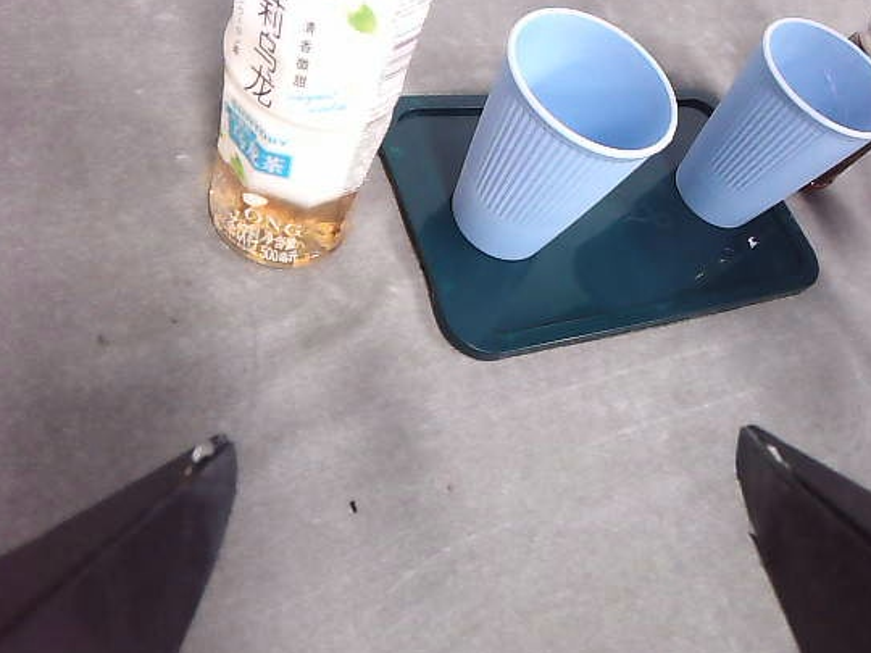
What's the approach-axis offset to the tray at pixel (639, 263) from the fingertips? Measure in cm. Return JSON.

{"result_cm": 29.5}

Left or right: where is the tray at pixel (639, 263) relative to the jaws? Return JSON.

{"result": "right"}

